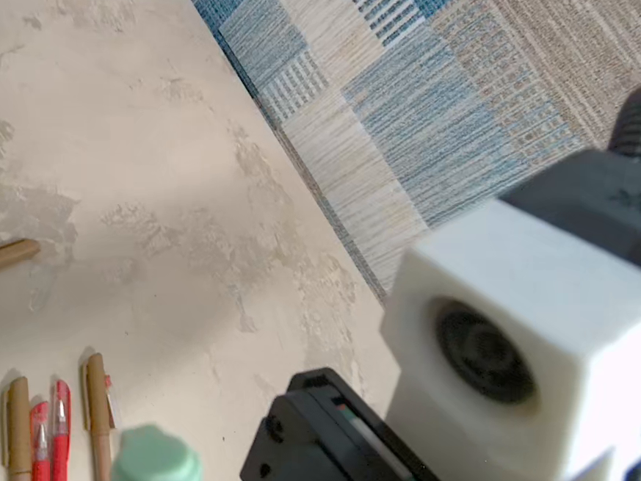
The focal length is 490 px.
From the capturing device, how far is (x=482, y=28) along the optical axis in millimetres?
753

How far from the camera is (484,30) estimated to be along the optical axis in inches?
29.65

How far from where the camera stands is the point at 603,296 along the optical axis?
0.085 metres

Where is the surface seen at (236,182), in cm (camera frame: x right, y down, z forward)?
(-11.3, -7.3, 65.9)

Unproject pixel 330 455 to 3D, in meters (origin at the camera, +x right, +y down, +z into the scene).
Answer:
(0.001, 0.053, 0.138)

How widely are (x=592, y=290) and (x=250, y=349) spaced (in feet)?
1.549

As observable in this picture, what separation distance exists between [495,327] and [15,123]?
442mm

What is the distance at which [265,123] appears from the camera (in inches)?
31.78

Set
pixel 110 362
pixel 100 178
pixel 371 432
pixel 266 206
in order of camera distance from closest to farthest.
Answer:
pixel 371 432 → pixel 110 362 → pixel 100 178 → pixel 266 206

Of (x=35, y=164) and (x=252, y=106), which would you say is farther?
(x=252, y=106)

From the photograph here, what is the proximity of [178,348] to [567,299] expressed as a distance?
407 millimetres

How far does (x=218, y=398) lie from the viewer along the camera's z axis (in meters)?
0.464

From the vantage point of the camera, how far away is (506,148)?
0.785 meters

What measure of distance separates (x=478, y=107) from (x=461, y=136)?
0.131 feet

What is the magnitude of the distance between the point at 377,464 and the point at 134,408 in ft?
0.976

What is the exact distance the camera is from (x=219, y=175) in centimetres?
63.4

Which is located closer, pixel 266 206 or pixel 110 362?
pixel 110 362

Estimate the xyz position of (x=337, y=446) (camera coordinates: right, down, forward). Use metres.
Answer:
(0.003, 0.051, 0.140)

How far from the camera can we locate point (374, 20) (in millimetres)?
791

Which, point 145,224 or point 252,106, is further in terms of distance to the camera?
point 252,106

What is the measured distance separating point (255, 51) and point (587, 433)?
85.7cm

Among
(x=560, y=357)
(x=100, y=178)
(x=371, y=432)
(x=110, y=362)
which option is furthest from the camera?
(x=100, y=178)

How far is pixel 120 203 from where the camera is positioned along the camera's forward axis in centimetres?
46.4
